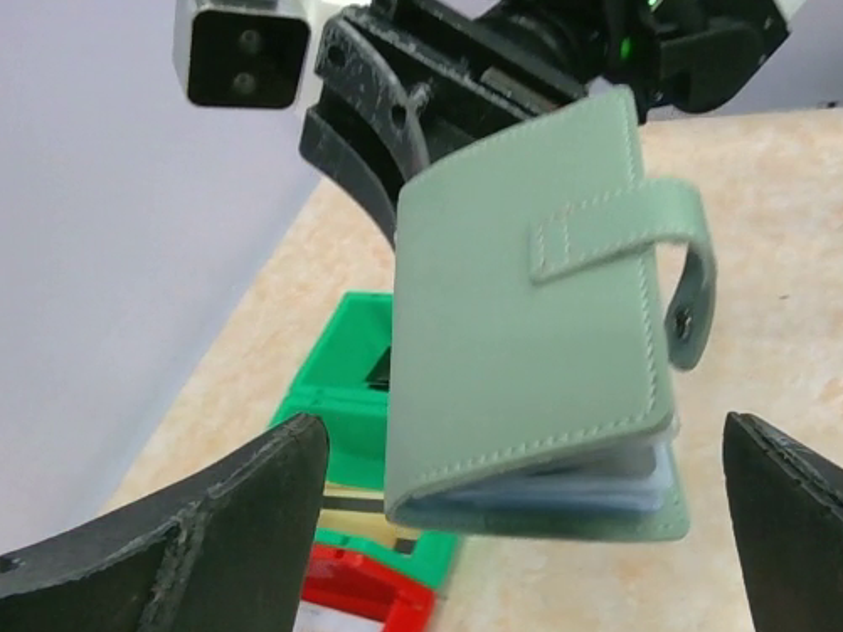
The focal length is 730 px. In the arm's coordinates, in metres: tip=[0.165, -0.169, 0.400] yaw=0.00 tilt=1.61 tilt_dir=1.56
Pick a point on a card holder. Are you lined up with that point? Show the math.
Card holder: at (539, 340)
Where the gripper would land if lowered straight down: (549, 477)
Offset right in the picture ≈ 0.008 m
Offset up in the picture ≈ 0.011 m
Picture right, in the arm's axes = (cos(yaw), sin(yaw)) = (cos(0.00), sin(0.00)) = (1.000, 0.000)
Picture up, in the arm's axes = (-sin(yaw), cos(yaw)) = (0.000, 1.000)
Move = offset right * picture right + offset up * picture up = 0.008 * (1.000, 0.000) + 0.011 * (0.000, 1.000) = (0.008, 0.011) m
Target = tip + move = (0.165, -0.169) + (0.008, 0.011) = (0.173, -0.158) m
Distance to move = sqrt(0.008^2 + 0.011^2) = 0.014 m
Lined up (within 0.02 m)? 0.014 < 0.02, so yes
